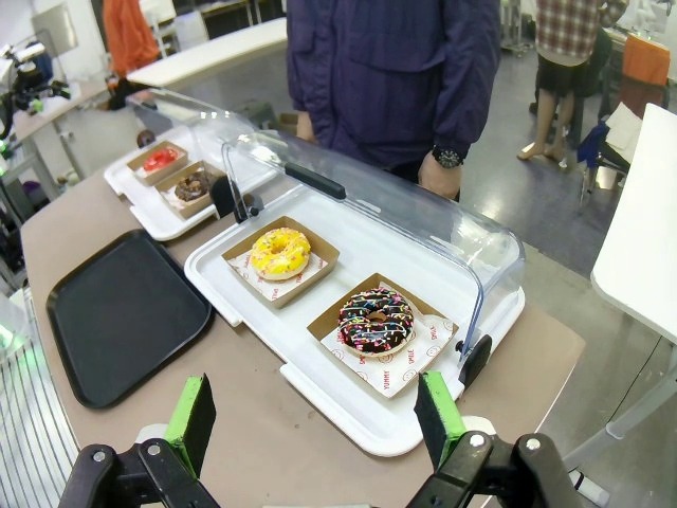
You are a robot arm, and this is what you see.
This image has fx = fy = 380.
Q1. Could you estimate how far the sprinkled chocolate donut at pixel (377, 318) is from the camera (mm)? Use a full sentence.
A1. Along the camera's viewing axis, the sprinkled chocolate donut at pixel (377, 318) is 461 mm out.

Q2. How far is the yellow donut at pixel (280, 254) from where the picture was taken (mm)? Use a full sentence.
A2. The yellow donut at pixel (280, 254) has a depth from the camera of 564 mm.

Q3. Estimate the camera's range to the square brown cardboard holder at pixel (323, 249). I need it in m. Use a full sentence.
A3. The estimated depth of the square brown cardboard holder at pixel (323, 249) from the camera is 0.582 m.

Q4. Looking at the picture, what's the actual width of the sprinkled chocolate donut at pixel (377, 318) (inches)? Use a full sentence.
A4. The true width of the sprinkled chocolate donut at pixel (377, 318) is 3.5 in.

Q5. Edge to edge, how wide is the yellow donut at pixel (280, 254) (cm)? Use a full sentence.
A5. To grasp the yellow donut at pixel (280, 254), the gripper must open about 8.9 cm.

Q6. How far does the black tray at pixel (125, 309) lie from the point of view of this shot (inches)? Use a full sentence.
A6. Relative to the camera, the black tray at pixel (125, 309) sits at a depth of 22.3 in.

